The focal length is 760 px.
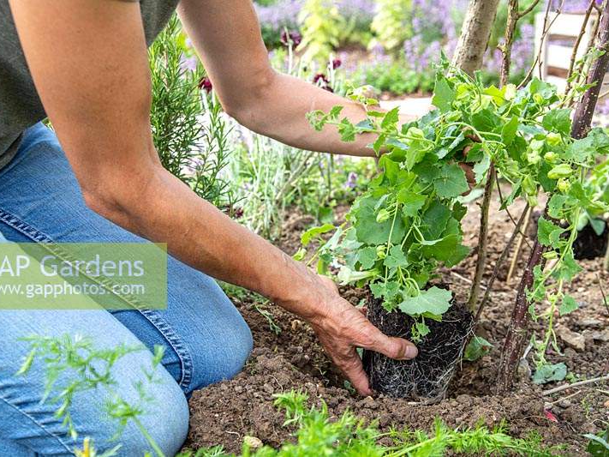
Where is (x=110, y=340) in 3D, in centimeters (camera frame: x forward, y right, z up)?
(157, -40, -23)

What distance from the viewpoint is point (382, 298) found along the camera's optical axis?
1739 millimetres

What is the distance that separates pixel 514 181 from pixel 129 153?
76 cm

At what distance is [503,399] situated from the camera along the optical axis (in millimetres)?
1643

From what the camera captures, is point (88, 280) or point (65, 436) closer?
point (65, 436)

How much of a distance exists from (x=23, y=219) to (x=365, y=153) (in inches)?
33.6

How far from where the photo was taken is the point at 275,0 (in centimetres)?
813

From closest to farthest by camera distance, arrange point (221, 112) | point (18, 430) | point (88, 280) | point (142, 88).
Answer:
point (142, 88)
point (18, 430)
point (88, 280)
point (221, 112)

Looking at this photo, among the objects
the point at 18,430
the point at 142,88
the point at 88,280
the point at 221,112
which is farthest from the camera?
the point at 221,112

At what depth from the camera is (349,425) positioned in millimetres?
1417

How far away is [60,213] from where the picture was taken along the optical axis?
1886 mm

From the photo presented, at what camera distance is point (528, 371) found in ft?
6.25

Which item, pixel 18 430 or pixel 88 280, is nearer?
pixel 18 430

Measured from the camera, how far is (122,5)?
3.99 feet

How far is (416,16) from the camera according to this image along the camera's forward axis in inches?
256

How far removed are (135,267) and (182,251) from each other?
0.47m

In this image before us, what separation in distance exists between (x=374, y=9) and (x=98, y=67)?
6.10 m

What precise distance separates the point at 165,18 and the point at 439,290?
2.63 feet

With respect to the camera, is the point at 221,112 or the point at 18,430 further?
the point at 221,112

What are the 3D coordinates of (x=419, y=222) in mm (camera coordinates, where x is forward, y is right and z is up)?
(1548, 234, 12)

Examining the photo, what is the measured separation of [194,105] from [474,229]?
1.18 meters

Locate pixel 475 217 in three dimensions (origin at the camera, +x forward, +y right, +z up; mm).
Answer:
(3007, 679, 44)

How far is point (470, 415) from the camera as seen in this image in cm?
154
